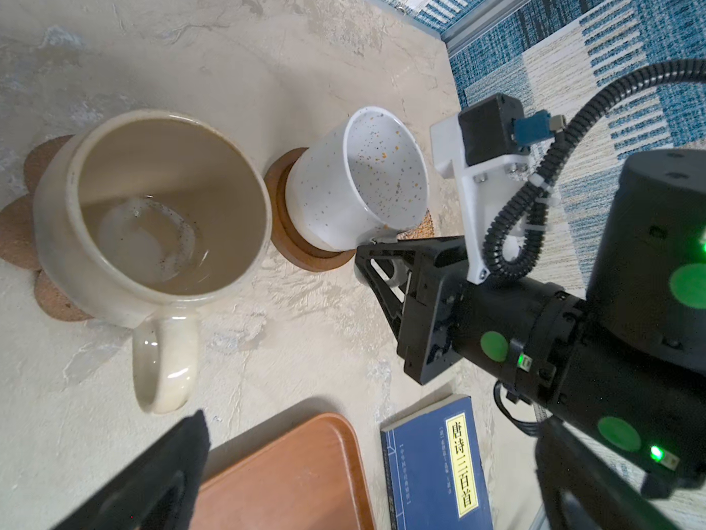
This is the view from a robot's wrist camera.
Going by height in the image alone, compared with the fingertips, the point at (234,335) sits higher.
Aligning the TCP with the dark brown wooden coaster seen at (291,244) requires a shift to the left.
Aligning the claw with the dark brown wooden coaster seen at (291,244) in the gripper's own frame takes 6.4 cm to the left and 4.4 cm down.
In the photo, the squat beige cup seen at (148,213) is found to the left of the gripper.
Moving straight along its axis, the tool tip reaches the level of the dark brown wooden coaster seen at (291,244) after 19.9 cm.
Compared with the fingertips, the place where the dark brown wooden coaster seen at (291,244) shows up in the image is higher.
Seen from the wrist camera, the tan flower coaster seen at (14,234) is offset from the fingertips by 18.6 cm to the left.
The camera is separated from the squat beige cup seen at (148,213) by 22.6 cm.
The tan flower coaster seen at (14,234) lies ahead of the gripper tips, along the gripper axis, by 10.4 cm.
